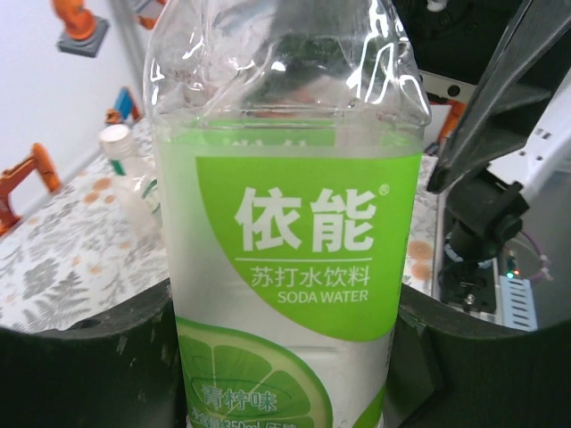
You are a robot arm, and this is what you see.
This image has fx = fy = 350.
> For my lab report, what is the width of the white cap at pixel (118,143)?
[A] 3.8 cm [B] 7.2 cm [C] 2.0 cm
A
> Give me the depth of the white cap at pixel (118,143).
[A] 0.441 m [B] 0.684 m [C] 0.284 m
A
